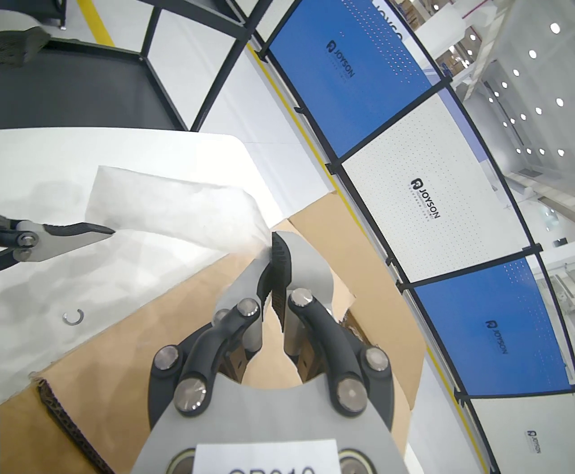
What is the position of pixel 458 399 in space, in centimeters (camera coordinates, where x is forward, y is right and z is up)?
(225.8, 204.1, -174.2)

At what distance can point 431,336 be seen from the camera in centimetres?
227.0

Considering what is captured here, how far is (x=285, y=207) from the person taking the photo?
147.6 cm

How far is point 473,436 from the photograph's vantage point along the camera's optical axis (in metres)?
2.238

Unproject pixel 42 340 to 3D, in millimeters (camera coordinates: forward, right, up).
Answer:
(206, -237, -97)

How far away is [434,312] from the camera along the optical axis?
7.143 ft

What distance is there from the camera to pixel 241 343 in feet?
0.272

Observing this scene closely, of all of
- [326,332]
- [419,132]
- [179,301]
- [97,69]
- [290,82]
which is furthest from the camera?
[290,82]

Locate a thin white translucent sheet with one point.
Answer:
[179, 208]

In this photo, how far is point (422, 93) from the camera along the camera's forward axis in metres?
1.624

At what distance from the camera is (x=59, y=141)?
0.888 feet

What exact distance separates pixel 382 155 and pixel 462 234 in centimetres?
100.3

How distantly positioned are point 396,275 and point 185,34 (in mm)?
2846

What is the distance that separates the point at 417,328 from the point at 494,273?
2.173m

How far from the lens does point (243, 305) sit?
0.279ft

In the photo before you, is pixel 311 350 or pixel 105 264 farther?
pixel 105 264

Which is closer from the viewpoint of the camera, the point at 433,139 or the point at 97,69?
the point at 97,69

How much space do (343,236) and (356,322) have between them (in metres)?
0.115
